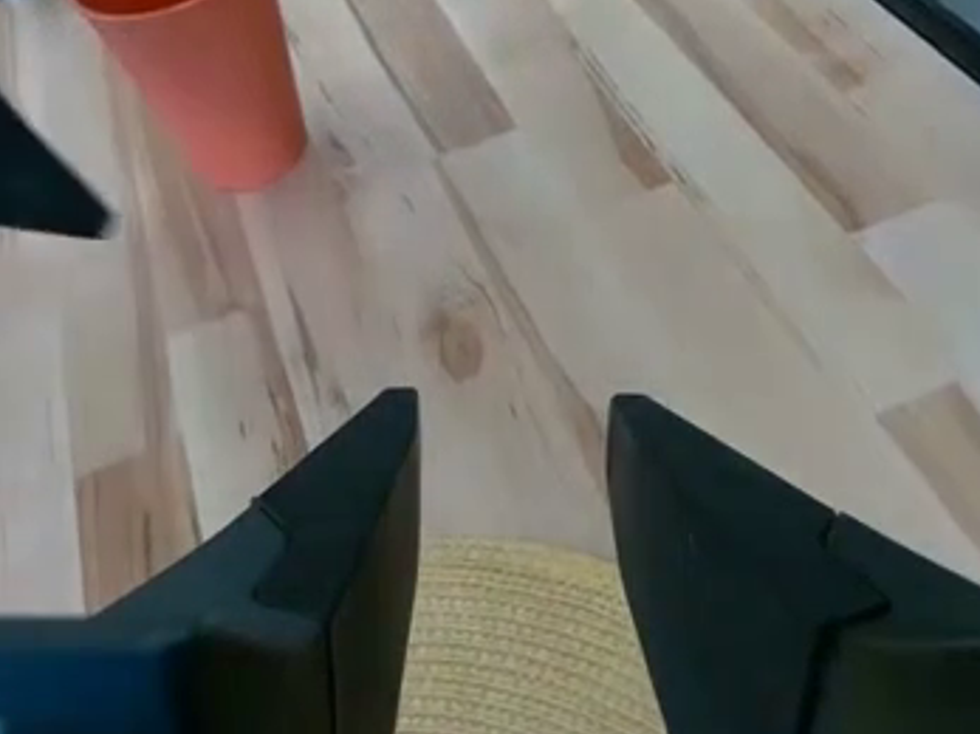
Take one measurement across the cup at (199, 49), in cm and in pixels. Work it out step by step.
Actual size ~ 6.8 cm
Edges: (120, 66), (283, 32)
Apparent size = sqrt((283 - 120)**2 + (66 - 32)**2) = 167 px
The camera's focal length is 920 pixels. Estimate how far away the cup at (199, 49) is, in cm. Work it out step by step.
Distance = focal length * actual size / apparent size = 920 * 6.8 / 167 = 37.5 cm
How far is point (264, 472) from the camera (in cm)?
33.9
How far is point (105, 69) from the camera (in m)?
0.522
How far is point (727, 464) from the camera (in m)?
0.085
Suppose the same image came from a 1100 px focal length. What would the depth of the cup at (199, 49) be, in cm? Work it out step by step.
Distance = focal length * actual size / apparent size = 1100 * 6.8 / 167 = 44.8 cm
